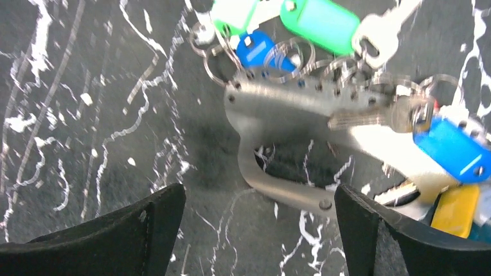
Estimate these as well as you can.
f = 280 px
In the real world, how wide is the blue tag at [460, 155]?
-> 2.1 cm
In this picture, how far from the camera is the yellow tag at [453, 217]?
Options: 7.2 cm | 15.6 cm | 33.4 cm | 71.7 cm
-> 15.6 cm
